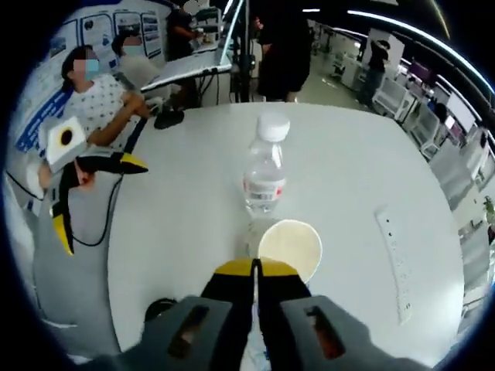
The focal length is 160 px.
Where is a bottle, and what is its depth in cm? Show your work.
Pixel: (264, 175)
Edge pixels: (248, 161), (282, 164)
Size in pixels = sqrt((282 - 248)^2 + (164 - 161)^2) = 34 px
True size ≈ 3.9 cm
Distance = focal length * true size / size in pixels = 160 * 3.9 / 34 = 18.4 cm
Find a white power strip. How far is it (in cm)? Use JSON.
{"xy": [382, 212], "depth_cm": 29.1}
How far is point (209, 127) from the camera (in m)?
0.411
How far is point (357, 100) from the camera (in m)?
2.531
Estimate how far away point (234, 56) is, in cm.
43.3
